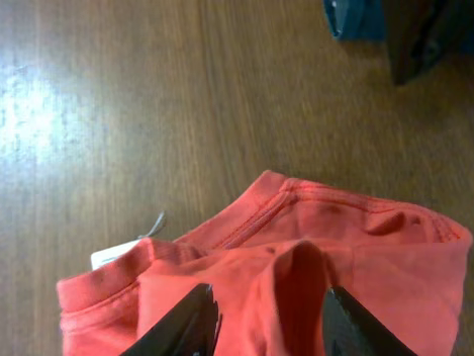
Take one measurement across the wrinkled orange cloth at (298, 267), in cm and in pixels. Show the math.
True size: about 15.7 cm
Endpoints: (101, 267), (465, 267)
Size in the image = 465 - 101 = 364 px
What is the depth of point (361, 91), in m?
0.207
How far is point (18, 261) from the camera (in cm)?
17.6
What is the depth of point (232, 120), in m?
0.202
